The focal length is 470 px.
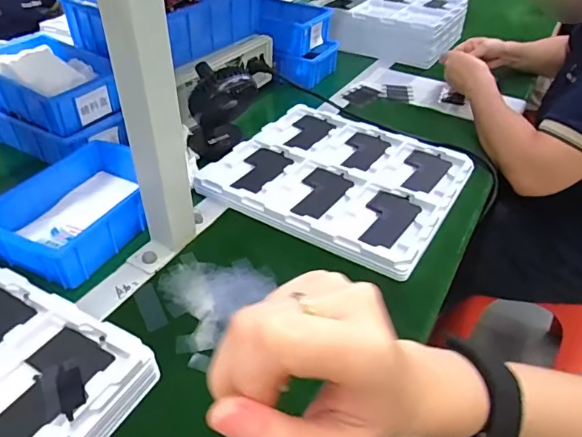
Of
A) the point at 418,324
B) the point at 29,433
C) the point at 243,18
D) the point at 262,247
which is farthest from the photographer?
the point at 243,18

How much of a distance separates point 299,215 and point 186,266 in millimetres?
149

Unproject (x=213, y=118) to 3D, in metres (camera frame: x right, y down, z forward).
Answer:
(-0.110, -0.144, 0.678)

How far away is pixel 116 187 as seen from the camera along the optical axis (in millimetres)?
639

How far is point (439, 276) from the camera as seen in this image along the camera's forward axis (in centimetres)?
53.0

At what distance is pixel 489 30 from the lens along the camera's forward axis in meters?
1.452

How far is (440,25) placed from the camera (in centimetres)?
99.7

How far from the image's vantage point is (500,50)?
93.0 cm

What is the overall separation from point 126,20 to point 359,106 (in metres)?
0.548

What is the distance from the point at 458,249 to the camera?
1.878 feet

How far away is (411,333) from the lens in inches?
18.95

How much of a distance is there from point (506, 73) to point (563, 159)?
35.9cm

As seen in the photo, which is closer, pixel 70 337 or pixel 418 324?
pixel 70 337

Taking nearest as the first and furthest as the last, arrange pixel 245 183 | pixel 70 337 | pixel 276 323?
1. pixel 276 323
2. pixel 70 337
3. pixel 245 183

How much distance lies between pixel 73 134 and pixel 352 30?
671 millimetres

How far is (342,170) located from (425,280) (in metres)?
0.216

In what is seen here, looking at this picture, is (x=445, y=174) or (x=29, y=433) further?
(x=445, y=174)

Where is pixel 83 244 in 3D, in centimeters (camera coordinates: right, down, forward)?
(-22.2, 2.8, 51.2)

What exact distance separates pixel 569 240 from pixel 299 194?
1.639 ft

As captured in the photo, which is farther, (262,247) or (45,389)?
(262,247)

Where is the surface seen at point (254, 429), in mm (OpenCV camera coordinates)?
(-11, 66, 147)

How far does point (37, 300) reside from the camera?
1.498 ft

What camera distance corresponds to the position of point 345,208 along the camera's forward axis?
61.3 cm
